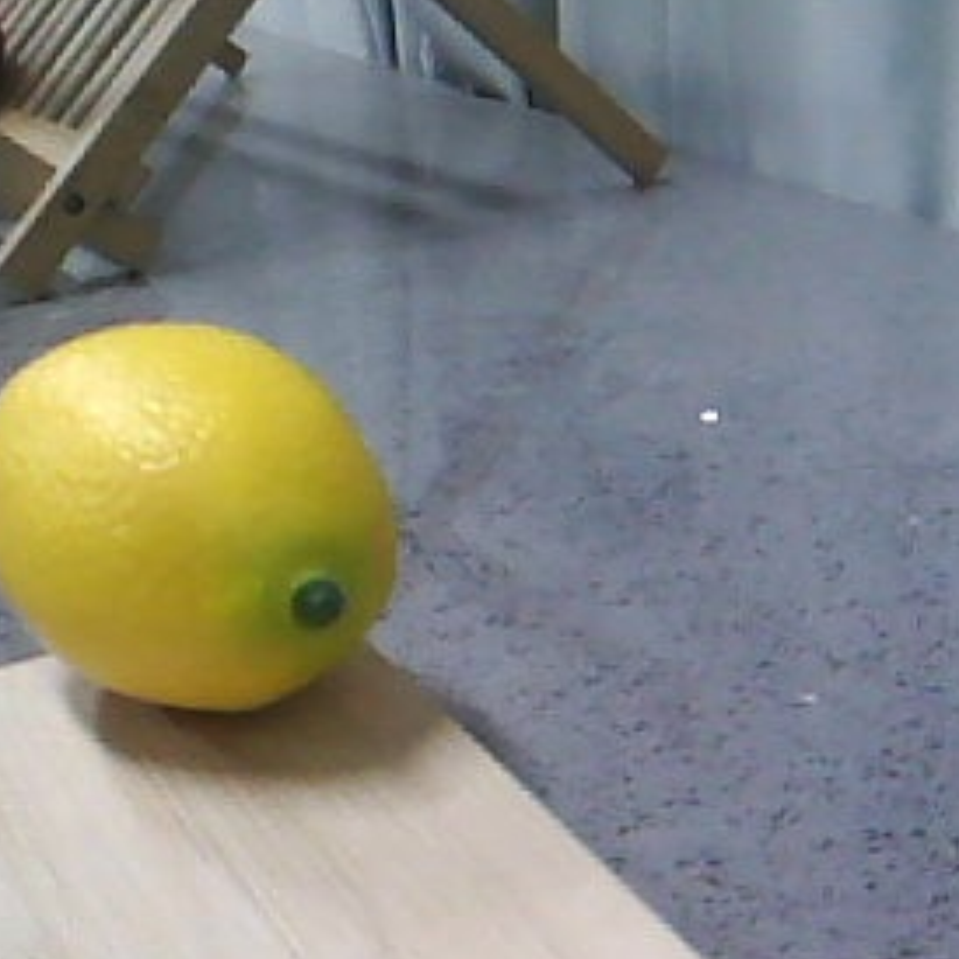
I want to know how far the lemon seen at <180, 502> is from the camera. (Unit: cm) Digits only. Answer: 26.7
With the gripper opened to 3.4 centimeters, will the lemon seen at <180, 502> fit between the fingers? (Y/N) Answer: N.
